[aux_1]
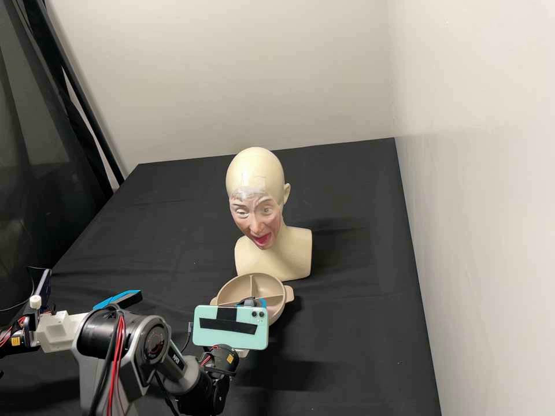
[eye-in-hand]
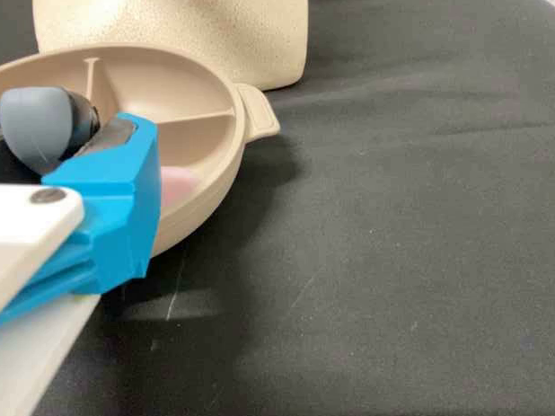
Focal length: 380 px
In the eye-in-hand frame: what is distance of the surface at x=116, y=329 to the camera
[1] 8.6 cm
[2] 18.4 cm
2

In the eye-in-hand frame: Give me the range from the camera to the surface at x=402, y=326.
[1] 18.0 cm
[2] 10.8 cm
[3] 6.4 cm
1

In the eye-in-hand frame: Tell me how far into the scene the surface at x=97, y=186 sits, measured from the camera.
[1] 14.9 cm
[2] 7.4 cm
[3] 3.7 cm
2

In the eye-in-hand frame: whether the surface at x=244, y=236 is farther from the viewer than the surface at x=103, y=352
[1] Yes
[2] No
1

